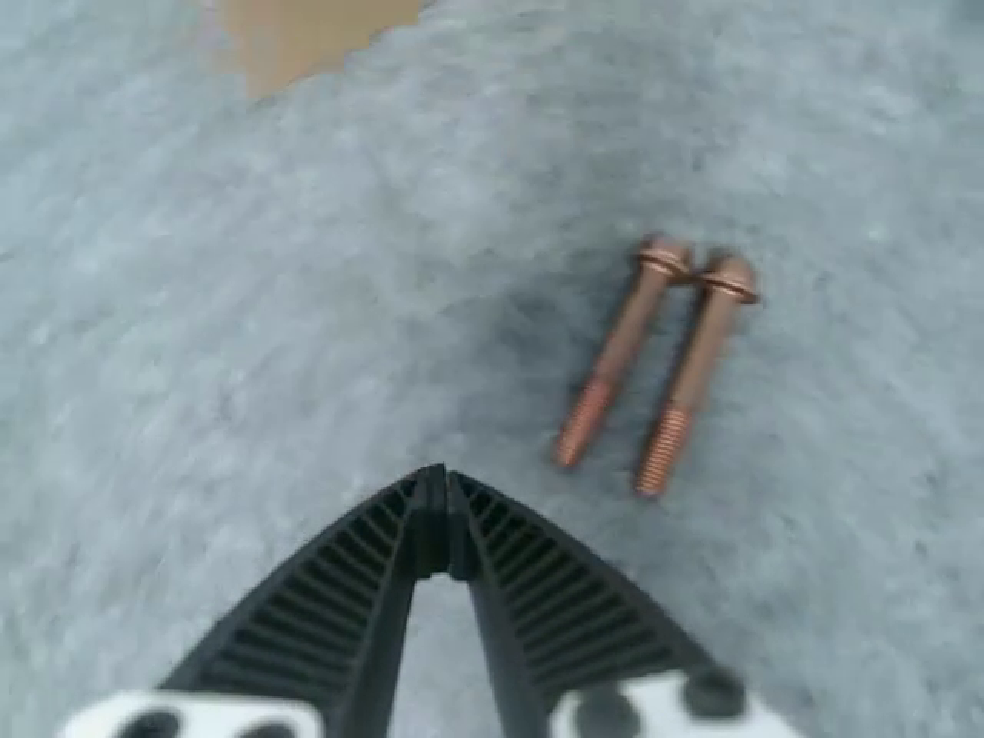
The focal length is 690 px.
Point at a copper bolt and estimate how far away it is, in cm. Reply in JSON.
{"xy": [729, 277], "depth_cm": 20.2}
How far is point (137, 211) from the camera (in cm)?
22.5
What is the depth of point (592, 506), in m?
0.21
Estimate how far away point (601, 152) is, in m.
0.23
